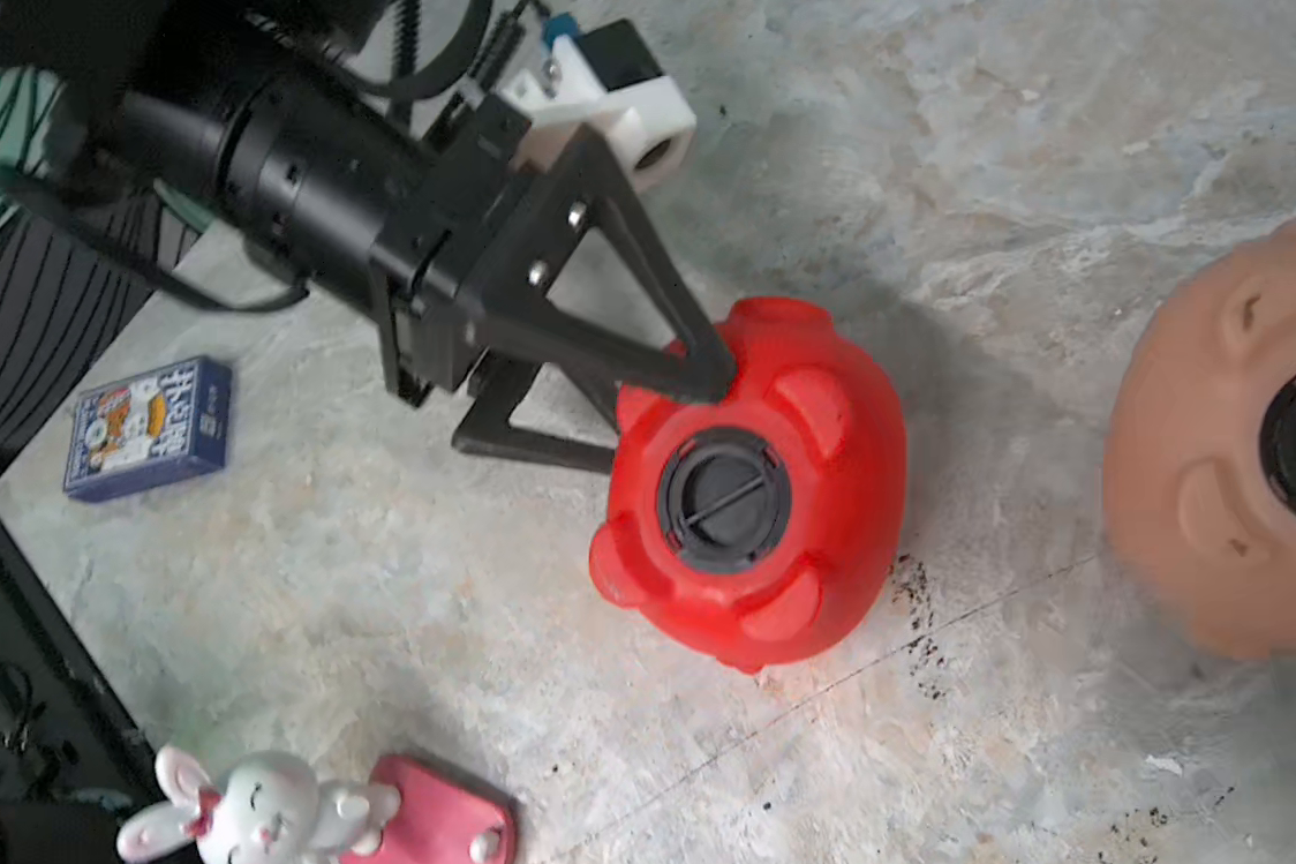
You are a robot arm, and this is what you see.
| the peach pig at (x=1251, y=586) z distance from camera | 210mm |
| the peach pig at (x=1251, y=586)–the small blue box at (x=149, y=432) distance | 507mm |
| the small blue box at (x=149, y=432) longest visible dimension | 99mm |
